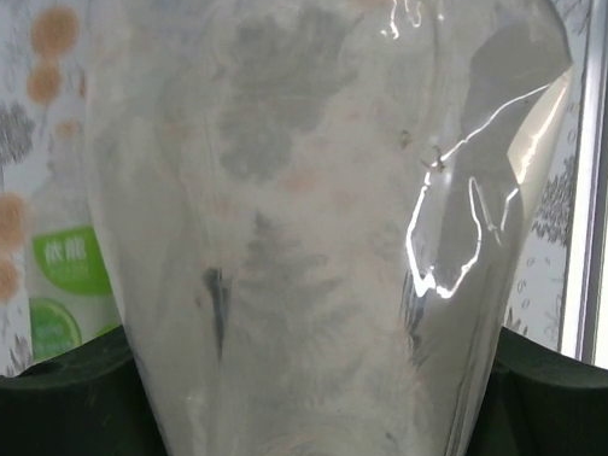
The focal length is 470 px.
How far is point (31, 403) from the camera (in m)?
0.05
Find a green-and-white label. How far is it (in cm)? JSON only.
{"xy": [68, 256], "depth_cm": 26.7}
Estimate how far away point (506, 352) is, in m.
0.08
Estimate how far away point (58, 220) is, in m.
0.33
